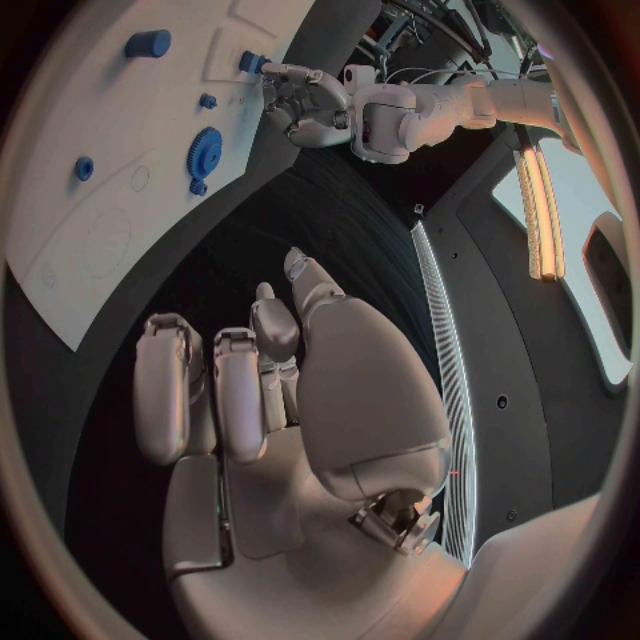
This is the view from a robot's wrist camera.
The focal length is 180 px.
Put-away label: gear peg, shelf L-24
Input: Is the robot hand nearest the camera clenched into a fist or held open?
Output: Held open
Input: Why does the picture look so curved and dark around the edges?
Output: It looks like a fisheye lens view
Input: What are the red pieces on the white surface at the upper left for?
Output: Those pieces are blue, not red
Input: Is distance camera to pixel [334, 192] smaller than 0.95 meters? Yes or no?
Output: no
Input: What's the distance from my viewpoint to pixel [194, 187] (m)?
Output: 0.19
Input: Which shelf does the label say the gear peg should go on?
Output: L-24
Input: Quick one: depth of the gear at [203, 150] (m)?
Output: 0.16
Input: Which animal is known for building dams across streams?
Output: The beaver
